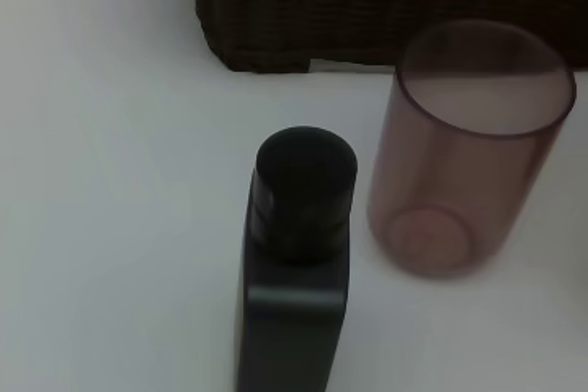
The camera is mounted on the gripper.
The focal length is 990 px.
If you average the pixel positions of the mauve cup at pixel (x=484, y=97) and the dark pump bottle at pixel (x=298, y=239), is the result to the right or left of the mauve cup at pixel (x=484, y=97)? left
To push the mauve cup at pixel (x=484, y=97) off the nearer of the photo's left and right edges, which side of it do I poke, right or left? left
